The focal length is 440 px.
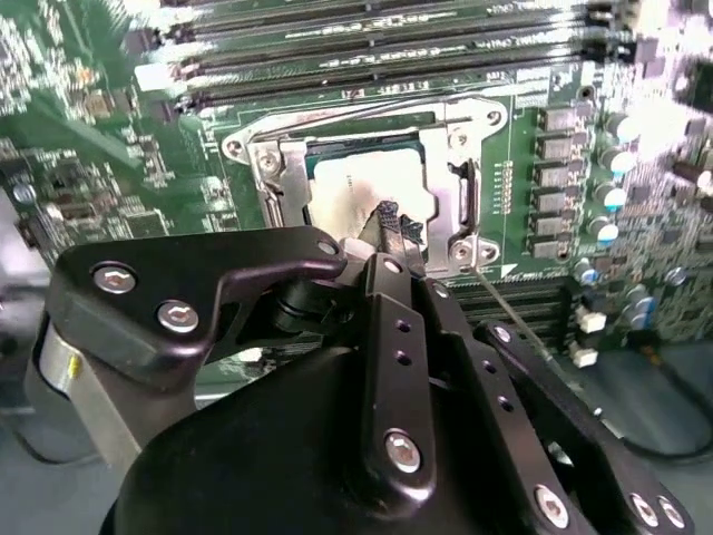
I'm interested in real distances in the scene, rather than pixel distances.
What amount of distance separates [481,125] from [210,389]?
0.589 feet

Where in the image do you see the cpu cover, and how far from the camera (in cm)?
(271, 167), 16.1 cm

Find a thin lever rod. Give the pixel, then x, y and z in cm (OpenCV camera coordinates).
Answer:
(506, 303), at (6.8, 1.7, 19.7)

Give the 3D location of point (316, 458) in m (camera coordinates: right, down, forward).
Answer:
(-0.005, 0.028, 0.064)

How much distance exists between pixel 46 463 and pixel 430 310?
0.648ft

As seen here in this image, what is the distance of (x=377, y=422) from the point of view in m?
0.065

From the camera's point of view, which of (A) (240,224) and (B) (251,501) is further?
(A) (240,224)

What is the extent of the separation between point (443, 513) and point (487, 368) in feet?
0.122

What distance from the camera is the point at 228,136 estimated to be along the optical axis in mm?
160

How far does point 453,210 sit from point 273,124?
7.3cm

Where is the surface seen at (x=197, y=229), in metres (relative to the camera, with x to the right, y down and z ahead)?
(-0.064, -0.015, 0.181)

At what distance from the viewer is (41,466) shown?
19.9 cm

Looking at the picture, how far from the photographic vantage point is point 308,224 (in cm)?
17.2

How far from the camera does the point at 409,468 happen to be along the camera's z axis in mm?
61

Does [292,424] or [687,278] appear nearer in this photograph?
[292,424]

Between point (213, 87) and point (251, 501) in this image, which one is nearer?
point (251, 501)

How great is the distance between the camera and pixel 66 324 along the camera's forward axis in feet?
0.226

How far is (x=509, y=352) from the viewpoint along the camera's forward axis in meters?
0.111

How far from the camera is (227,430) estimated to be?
6.2 cm
